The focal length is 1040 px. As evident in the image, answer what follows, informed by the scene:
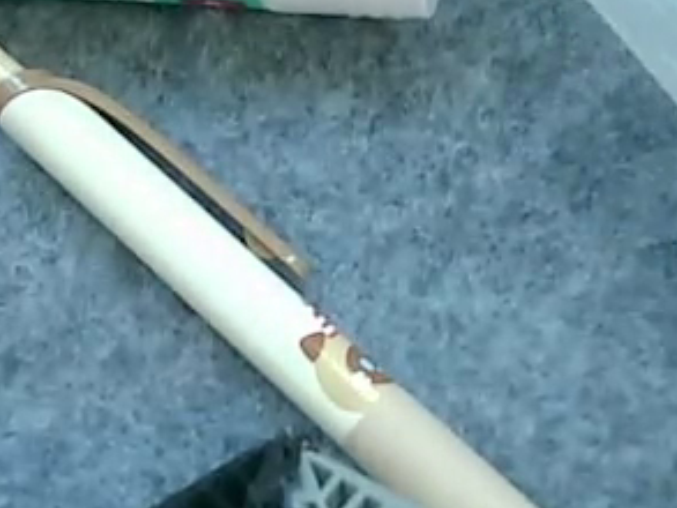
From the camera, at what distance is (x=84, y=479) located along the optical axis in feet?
0.47

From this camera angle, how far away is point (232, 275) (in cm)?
13.5

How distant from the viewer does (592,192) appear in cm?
13.4

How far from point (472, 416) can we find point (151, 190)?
0.05 metres

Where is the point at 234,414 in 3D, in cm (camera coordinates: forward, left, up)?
(14.1, 1.4, -2.2)

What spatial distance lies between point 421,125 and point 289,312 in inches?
1.21

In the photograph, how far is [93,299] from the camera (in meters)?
0.15

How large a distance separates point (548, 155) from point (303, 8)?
0.121 feet

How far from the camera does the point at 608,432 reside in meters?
0.13

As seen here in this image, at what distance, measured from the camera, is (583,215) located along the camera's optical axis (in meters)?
0.13

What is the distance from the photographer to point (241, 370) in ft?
0.46

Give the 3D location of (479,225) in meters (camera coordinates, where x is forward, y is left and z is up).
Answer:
(0.137, -0.018, 0.004)

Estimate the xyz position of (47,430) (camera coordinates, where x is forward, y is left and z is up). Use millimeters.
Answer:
(146, 41, -25)

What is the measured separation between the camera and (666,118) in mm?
133

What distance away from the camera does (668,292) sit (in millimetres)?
131

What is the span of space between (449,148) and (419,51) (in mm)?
14

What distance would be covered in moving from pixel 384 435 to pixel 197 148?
4.9 cm
